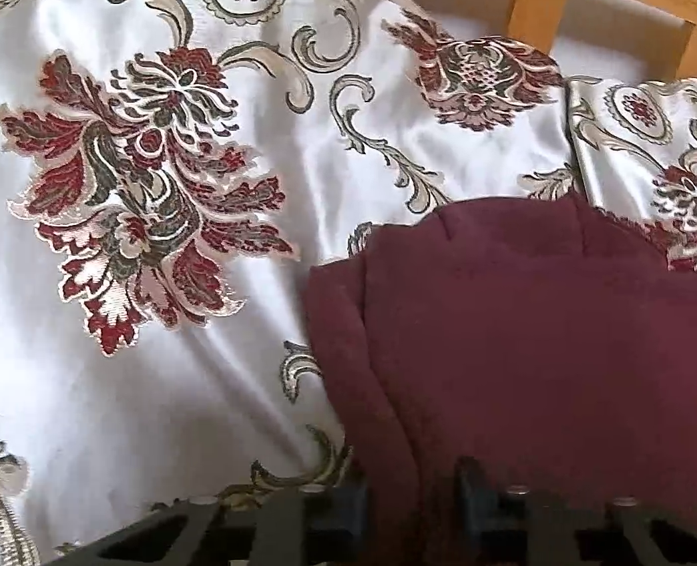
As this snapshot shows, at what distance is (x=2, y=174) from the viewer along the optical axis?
177 mm

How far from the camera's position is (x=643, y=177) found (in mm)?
294

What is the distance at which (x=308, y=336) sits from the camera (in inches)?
8.32

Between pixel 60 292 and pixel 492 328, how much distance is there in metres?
0.173

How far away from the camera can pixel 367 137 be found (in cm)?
31.5

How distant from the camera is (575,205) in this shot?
0.264m

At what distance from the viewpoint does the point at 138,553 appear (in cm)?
8.0

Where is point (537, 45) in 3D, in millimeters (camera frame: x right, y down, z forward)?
(164, -226, 403)

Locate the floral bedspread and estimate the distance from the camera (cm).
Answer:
(143, 357), 18.3 cm

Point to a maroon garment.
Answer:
(644,397)

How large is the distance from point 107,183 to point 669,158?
0.373 metres

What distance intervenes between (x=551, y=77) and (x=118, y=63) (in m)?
0.322

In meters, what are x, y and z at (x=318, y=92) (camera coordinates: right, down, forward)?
(-0.023, -0.128, 0.319)

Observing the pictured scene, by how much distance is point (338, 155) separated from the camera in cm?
29.5

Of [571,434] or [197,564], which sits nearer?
[197,564]

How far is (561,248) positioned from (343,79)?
0.620ft

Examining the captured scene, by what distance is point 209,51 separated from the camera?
0.276 metres

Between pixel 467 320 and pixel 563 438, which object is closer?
pixel 563 438

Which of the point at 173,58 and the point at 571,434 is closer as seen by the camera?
the point at 571,434
